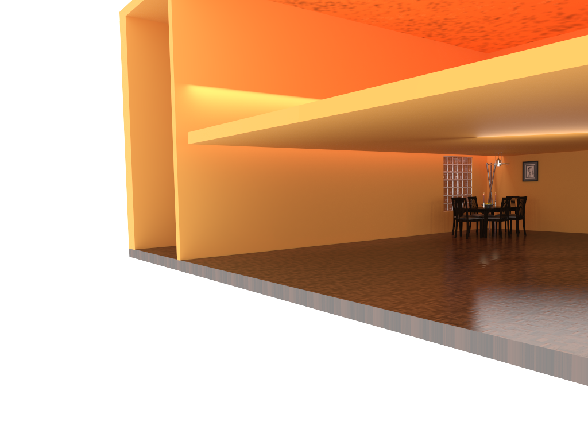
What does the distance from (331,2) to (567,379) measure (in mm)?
7317

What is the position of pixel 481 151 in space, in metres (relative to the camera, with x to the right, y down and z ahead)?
(3.71, -1.37, 10.07)

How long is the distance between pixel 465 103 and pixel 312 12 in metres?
5.63

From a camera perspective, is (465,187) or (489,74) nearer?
(489,74)

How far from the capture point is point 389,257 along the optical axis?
297 inches

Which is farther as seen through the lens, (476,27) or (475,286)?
(476,27)

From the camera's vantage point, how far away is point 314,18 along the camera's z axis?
357 inches

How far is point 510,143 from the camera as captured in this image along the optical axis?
8.41 m

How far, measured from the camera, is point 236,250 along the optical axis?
8292 millimetres

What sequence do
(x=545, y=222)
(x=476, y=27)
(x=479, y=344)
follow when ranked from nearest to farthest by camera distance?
1. (x=479, y=344)
2. (x=476, y=27)
3. (x=545, y=222)

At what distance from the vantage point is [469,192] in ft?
39.4

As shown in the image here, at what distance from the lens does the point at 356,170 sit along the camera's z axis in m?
9.80

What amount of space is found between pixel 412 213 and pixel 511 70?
762 centimetres

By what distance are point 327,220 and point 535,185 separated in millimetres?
5254

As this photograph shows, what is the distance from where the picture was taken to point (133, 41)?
9192 mm

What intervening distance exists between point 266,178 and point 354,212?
6.91ft

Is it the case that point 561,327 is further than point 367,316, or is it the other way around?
point 367,316

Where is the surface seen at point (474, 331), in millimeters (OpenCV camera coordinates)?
(1287, 788, 3629)

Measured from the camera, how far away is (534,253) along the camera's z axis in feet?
25.1

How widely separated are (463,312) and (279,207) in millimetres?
4973

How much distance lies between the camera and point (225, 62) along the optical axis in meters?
8.06

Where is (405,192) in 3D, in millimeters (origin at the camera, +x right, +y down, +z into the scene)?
(2323, -582, 10648)

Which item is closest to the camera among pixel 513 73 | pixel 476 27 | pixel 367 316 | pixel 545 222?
pixel 513 73
